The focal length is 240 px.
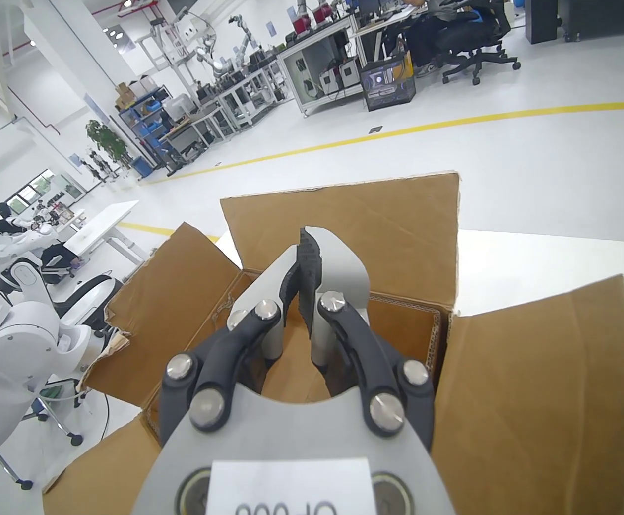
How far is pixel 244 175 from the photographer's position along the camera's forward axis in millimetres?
2904

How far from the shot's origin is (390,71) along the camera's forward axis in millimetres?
2224

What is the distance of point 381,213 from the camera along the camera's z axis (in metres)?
0.21

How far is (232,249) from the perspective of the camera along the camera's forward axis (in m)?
0.76

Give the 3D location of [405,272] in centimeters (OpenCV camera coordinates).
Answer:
(8.5, 1.3, 22.1)

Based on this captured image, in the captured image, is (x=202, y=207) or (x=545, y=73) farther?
(x=202, y=207)

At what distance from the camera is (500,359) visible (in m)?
0.15

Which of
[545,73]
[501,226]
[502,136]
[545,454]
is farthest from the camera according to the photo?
[545,73]

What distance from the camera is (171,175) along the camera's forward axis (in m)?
4.42

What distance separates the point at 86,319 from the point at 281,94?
478.1 centimetres

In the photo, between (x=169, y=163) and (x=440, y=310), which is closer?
(x=440, y=310)

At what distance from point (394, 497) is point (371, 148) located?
2.29 meters

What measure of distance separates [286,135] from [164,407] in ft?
11.85

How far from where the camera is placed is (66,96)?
4.26 metres

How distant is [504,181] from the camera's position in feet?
4.08

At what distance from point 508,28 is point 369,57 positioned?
1.31 meters

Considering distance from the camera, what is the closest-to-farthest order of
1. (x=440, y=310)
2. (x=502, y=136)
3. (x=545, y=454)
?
(x=545, y=454) < (x=440, y=310) < (x=502, y=136)

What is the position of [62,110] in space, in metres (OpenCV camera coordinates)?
(-5.317, -3.099, 4.337)

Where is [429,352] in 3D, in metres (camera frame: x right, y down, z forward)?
(0.101, 0.081, 0.208)

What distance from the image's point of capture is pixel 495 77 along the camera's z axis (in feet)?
6.38

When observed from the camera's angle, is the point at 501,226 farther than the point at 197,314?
Yes

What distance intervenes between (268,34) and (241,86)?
60.34 inches

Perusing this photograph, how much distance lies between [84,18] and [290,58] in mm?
3949
